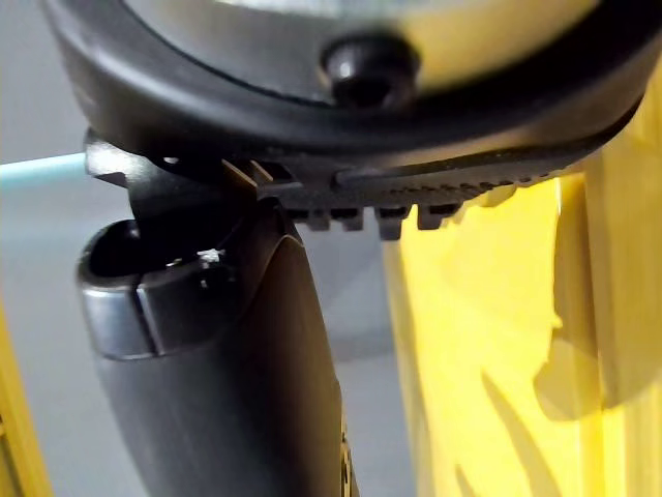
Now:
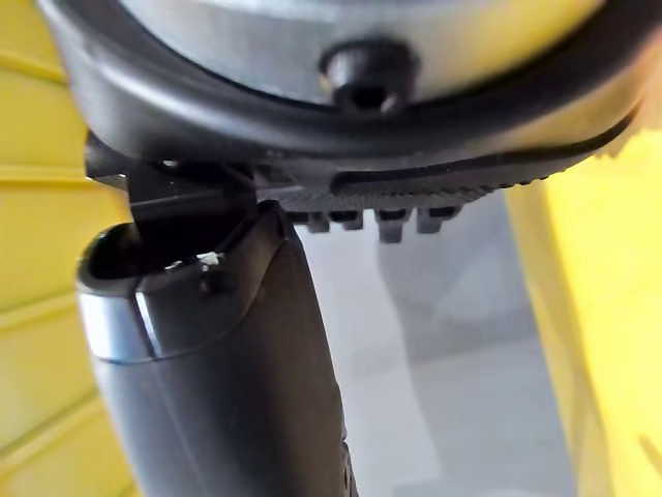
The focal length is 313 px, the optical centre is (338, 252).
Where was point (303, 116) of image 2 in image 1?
moved
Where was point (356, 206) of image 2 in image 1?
on the gripper
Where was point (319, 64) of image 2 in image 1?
moved
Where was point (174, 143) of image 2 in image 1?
on the gripper
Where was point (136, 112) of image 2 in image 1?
moved
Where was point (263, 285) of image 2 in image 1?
on the gripper
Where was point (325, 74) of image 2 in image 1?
moved
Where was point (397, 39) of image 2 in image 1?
moved
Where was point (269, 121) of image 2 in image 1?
moved
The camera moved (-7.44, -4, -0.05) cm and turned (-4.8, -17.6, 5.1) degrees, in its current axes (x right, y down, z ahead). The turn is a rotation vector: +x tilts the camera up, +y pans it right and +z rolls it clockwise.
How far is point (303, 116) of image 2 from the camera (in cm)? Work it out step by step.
Match in image 1: it moved, so can't triangulate
Estimated depth ≈ 5.2 cm
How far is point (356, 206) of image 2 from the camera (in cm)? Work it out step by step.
Match in image 1: it moves with the camera, so can't triangulate
Estimated depth ≈ 8.7 cm
